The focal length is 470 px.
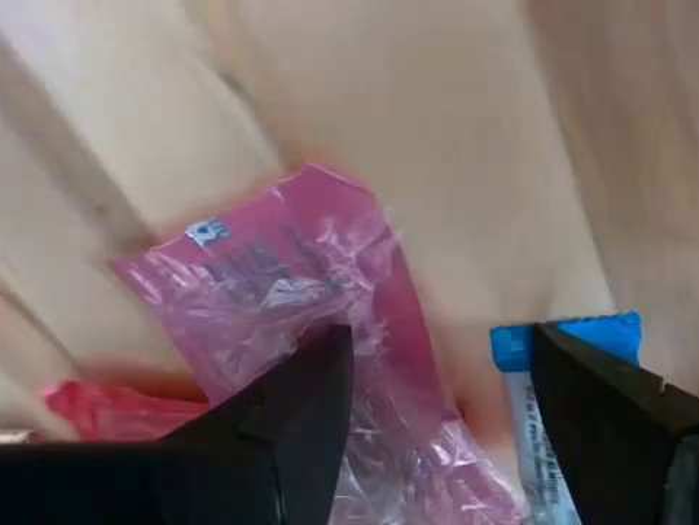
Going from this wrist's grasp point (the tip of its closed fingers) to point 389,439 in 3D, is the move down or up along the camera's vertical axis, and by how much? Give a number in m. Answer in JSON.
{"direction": "down", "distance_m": 0.028}

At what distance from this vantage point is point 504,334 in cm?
10.6

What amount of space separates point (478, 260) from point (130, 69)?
7.7 centimetres

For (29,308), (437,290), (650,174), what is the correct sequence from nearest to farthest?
1. (650,174)
2. (437,290)
3. (29,308)

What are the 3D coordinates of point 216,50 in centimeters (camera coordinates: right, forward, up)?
(-2.4, 8.9, 3.9)

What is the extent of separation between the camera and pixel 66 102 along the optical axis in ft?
0.33

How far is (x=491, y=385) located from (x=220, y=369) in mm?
69

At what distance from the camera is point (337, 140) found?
0.09 meters

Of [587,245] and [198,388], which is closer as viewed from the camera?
[587,245]

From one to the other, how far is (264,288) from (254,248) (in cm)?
1.0

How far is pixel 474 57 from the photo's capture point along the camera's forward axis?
80 mm

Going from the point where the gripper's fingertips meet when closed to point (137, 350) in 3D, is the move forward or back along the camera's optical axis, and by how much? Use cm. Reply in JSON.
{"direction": "forward", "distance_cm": 2.1}

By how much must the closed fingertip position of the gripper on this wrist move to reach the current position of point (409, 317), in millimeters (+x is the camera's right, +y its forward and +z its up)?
(-9, 1, 6)

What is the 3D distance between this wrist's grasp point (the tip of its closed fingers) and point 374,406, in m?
0.03

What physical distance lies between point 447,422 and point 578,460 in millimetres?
45

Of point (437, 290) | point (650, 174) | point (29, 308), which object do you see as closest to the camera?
point (650, 174)

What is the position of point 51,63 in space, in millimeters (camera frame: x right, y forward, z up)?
(-56, 96, 38)

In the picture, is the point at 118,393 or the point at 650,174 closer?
the point at 650,174

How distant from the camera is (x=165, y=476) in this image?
38 mm

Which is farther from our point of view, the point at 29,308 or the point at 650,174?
the point at 29,308

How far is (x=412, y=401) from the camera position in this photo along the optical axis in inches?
4.69

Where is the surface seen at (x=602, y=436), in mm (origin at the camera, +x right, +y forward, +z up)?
(40, 71, -28)

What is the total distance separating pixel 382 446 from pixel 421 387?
0.073ft

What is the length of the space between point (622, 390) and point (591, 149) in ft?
0.14

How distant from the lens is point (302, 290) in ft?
0.36

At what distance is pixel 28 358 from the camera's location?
136 millimetres

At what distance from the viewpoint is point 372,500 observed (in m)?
0.13
